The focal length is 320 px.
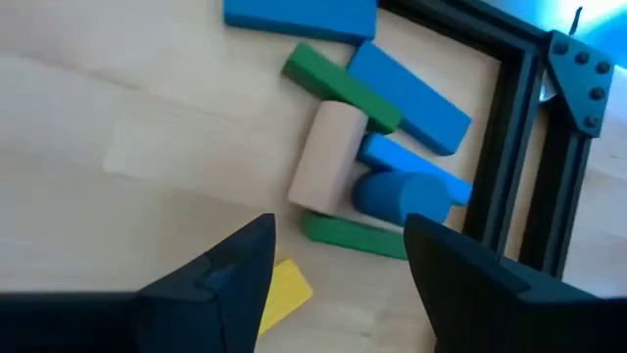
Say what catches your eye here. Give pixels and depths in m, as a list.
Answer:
- yellow block (280, 293): 0.191 m
- pale cylinder (329, 156): 0.186 m
- black frame rail (509, 147): 0.225 m
- blue cylinder (397, 196): 0.161 m

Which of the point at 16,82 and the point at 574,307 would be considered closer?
the point at 574,307

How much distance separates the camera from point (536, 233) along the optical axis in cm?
23.9

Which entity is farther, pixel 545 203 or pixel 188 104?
pixel 545 203

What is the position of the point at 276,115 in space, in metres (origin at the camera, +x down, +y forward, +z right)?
(-0.038, 0.203, -0.023)

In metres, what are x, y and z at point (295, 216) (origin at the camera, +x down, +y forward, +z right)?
(0.027, 0.206, -0.011)

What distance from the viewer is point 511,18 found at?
22.9 cm

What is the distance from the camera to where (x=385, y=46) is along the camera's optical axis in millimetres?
219

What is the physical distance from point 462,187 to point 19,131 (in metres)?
0.265

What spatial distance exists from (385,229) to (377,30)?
136mm

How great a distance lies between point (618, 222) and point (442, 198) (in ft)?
0.703

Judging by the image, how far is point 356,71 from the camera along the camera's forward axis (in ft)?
0.658

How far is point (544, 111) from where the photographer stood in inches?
9.79

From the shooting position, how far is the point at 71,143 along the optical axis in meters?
0.174

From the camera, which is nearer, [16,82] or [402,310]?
[16,82]

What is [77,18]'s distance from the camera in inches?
6.87

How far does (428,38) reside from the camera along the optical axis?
227 millimetres

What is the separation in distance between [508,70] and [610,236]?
16.7 cm
